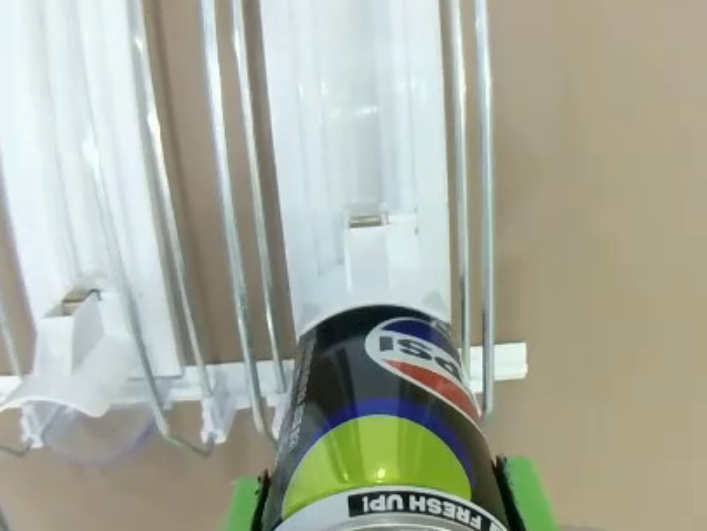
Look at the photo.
- further back: the spot at [655, 141] or the can seen at [385, 451]: spot at [655, 141]
- estimated depth of the spot at [603, 161] (centimetres): 24.3
- viewer distance to the spot at [181, 403] (centimetres): 27.6
- the spot at [370, 322]-the spot at [260, 251] closer to camera: spot at [370, 322]
- range the spot at [603, 161] to the can seen at [385, 451] (centimetres): 17.5
- est. distance the spot at [181, 403] to the spot at [655, 141] (centimetres): 23.8
- camera range to the spot at [704, 526] (centimetres): 30.3
- the spot at [481, 336] distance to camera (centimetres): 26.7
